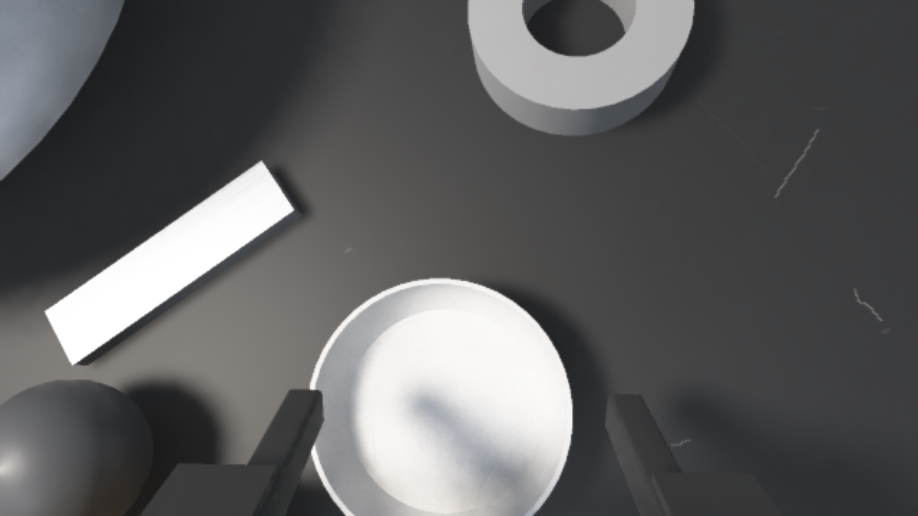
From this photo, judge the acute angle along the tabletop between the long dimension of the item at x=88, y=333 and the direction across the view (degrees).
35 degrees
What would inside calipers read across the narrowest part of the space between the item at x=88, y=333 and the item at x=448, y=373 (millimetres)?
40 millimeters
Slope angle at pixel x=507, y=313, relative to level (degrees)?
70 degrees
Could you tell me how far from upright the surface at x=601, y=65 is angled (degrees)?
90 degrees
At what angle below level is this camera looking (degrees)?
77 degrees
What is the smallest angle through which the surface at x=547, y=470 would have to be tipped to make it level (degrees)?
71 degrees
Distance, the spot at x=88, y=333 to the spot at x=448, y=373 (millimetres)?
110 millimeters
